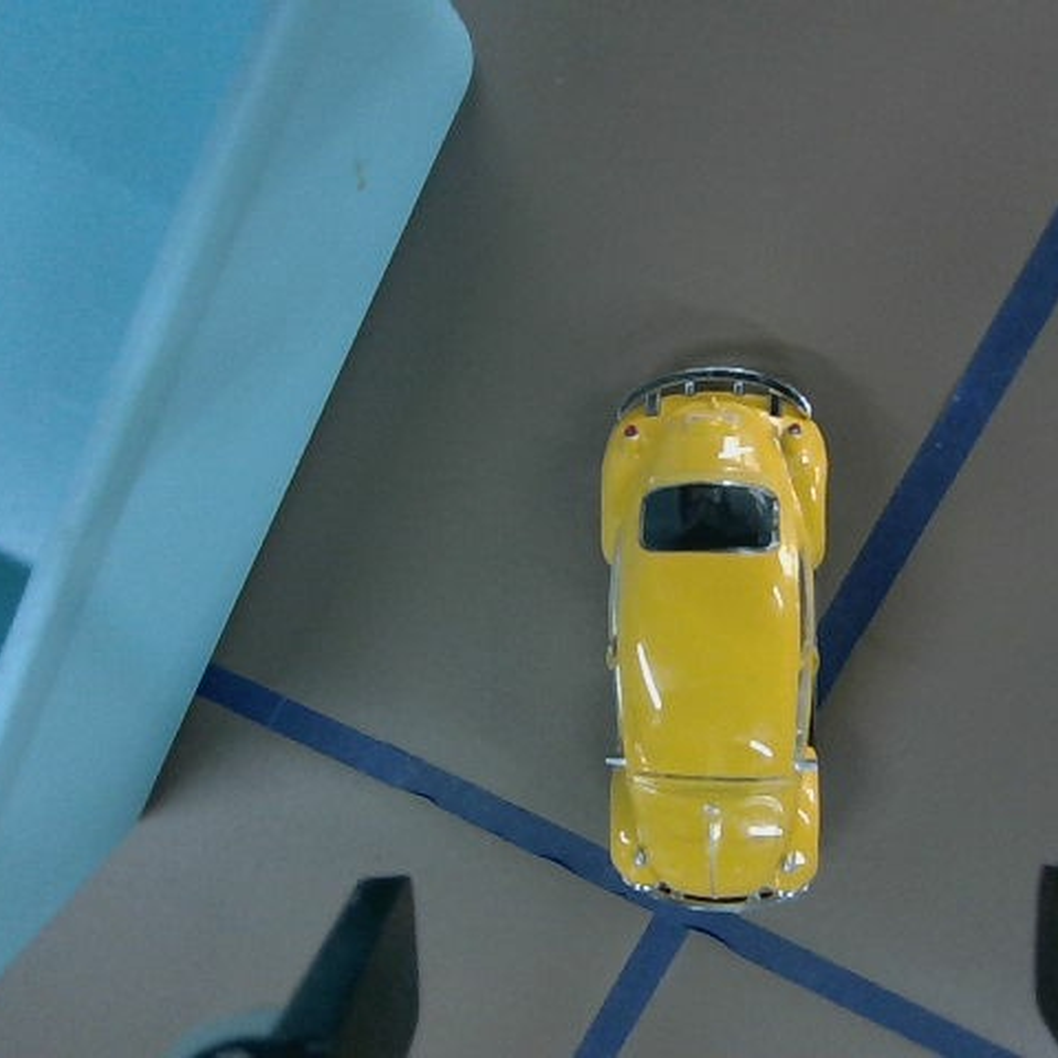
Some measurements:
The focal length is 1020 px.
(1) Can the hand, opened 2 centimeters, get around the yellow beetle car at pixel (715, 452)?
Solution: no
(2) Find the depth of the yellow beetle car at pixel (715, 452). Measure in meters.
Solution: 0.202 meters
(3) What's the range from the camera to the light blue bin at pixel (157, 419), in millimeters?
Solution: 143 millimeters
